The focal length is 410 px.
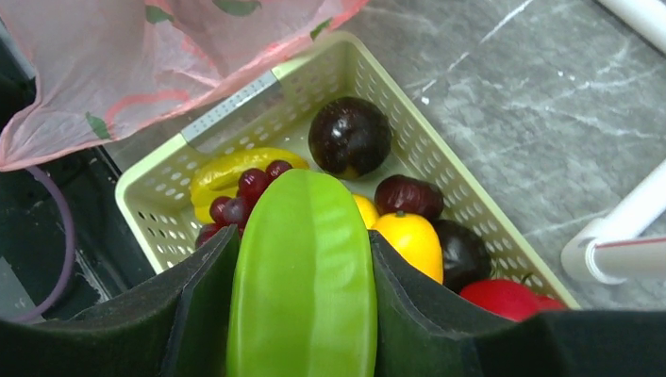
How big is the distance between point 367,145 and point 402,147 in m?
0.04

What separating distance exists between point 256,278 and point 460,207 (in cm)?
23.7

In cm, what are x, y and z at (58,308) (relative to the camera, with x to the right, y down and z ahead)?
(-24.0, 10.5, 34.7)

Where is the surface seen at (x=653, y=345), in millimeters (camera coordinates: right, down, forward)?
(25, 12, 32)

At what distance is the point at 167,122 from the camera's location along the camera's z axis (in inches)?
15.00

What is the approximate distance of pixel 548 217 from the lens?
0.35m

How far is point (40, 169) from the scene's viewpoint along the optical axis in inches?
14.39

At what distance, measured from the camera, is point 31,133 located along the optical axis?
281 millimetres

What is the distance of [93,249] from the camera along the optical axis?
1.173ft

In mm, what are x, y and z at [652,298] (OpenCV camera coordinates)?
(253, 87, 331)

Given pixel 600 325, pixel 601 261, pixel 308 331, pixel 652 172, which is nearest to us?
pixel 600 325

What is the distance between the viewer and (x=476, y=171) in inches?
14.06

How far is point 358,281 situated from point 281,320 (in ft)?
0.07

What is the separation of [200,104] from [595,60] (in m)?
0.34

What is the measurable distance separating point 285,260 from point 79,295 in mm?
331

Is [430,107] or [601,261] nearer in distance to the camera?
[601,261]

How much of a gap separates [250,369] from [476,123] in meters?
0.33

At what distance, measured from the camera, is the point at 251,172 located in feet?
0.88

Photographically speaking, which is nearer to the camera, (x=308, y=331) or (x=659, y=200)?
(x=308, y=331)

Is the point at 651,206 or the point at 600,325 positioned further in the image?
the point at 651,206

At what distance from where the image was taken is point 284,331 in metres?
0.09

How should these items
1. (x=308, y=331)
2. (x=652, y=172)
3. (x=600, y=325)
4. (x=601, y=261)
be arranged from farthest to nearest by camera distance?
(x=652, y=172) > (x=601, y=261) > (x=308, y=331) > (x=600, y=325)

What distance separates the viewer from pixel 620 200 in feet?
1.14
